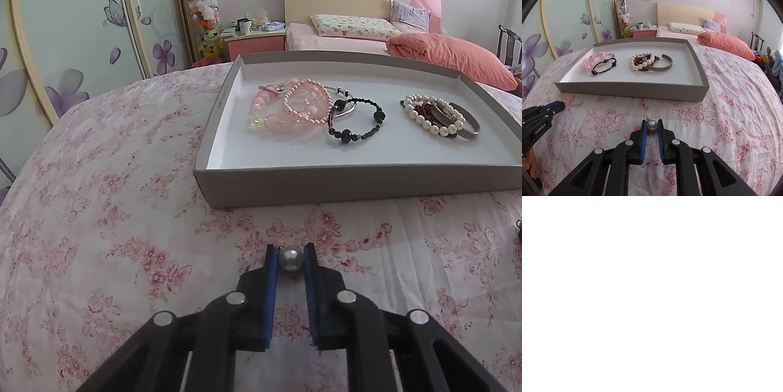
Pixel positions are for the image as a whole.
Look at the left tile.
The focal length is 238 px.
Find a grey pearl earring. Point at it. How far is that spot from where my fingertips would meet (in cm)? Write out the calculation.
Where the fingertips would meet: at (290, 257), depth ≈ 13.1 cm
Grey pearl earring: at (290, 261), depth ≈ 11.6 cm
Ahead = object depth − fingertip depth = 11.6 − 13.1 = -1.5 cm
Right of the fingertips ≈ 0.0 cm
Down from the fingertips ≈ -0.2 cm
Straight-line distance = √(ahead² + right² + down²) = √((-1.5)² + 0.0² + (-0.2)²) = 1.5 cm
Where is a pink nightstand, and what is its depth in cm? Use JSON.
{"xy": [253, 43], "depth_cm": 151.2}
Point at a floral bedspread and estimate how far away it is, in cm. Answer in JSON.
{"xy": [99, 214], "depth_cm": 14.6}
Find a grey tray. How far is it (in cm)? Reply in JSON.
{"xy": [369, 179], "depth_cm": 12.9}
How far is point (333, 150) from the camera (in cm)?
17.9
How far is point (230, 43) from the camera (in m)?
1.486
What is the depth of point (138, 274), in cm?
11.7
